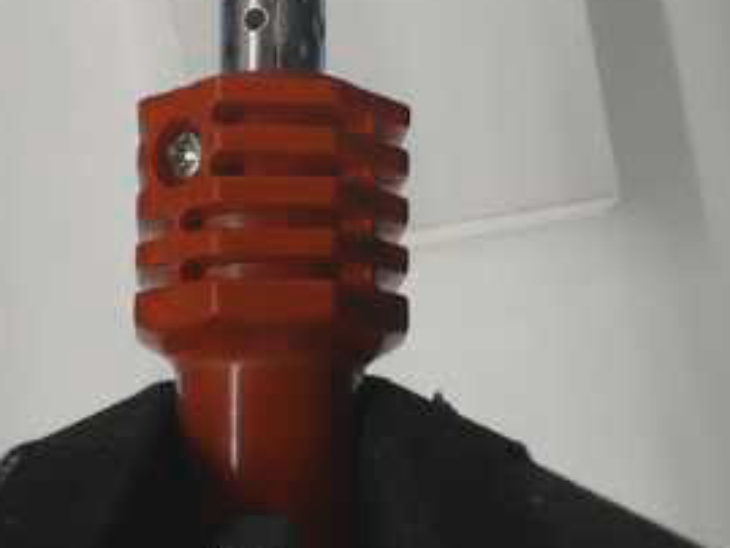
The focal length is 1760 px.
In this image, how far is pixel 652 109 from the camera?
0.261 m

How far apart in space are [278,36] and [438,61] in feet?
0.281

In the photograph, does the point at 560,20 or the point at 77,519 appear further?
the point at 560,20

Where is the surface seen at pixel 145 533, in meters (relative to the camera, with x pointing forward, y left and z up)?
(0.128, 0.016, -0.019)

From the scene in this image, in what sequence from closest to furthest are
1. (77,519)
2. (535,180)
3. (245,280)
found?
(77,519) → (245,280) → (535,180)

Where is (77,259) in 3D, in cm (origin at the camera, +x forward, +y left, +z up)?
(25.9, 4.2, 0.2)

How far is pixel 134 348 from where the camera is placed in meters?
0.258

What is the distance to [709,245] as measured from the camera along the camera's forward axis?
0.259m

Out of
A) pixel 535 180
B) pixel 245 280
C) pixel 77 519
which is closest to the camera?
pixel 77 519

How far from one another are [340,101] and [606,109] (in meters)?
0.116

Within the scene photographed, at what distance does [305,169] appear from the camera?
15.1 cm

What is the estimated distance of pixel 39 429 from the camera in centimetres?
25.6

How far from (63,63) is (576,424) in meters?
0.092

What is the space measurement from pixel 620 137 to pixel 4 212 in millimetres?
91

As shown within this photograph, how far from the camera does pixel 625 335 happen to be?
0.843ft

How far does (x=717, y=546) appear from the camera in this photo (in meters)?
0.253

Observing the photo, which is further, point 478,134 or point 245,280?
point 478,134

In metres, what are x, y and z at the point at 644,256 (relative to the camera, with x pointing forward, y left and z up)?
(0.259, -0.040, 0.002)

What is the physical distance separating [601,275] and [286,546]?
122 mm

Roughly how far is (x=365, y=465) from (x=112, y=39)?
0.450 feet

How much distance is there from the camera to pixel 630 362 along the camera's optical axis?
0.257 m

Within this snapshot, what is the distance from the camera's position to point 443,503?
0.365 ft

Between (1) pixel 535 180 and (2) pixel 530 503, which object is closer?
(2) pixel 530 503
